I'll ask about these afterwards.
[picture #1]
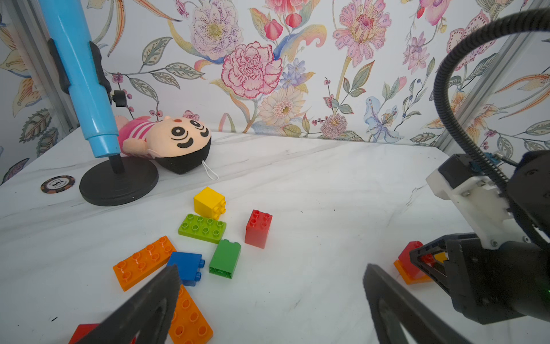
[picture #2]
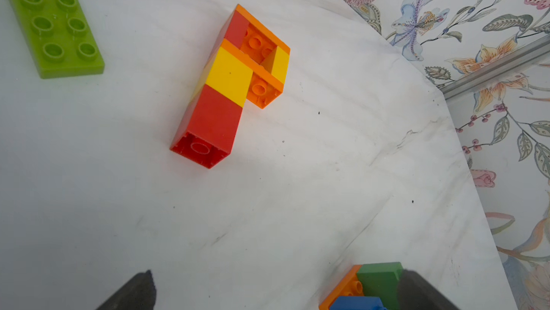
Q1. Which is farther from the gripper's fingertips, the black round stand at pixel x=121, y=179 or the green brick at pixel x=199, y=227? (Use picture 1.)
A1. black round stand

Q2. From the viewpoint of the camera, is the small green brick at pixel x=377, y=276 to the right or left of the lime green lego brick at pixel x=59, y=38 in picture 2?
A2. right

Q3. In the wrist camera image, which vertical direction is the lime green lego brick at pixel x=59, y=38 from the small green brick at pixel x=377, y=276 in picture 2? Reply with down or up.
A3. up

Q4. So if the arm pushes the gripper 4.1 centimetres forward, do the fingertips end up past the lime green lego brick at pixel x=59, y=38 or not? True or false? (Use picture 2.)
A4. False

